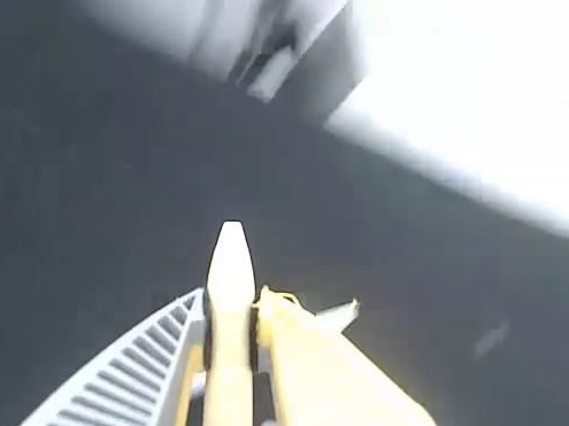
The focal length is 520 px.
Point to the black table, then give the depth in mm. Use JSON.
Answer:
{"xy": [32, 214], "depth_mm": 271}

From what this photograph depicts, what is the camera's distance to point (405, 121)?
1125mm

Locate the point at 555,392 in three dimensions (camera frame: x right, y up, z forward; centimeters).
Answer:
(22.8, -15.1, 46.4)

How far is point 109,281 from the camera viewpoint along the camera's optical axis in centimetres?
27.9

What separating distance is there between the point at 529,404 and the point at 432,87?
30.56 inches

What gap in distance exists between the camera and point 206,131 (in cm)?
36.8

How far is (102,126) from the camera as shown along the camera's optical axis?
1.047 feet

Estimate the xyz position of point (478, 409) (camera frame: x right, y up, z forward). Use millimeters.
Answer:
(141, -143, 399)

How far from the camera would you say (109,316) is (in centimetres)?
27.0

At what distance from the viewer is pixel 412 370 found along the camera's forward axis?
37.9 cm

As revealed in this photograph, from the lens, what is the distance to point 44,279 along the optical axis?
260 mm

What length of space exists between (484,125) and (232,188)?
720 mm

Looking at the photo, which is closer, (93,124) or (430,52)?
(93,124)

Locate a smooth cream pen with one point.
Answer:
(229, 271)

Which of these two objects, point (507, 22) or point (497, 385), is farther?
point (507, 22)

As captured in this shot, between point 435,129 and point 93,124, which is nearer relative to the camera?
point 93,124

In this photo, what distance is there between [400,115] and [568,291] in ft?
2.126

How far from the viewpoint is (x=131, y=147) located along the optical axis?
32.5 cm

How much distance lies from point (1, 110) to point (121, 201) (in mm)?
84
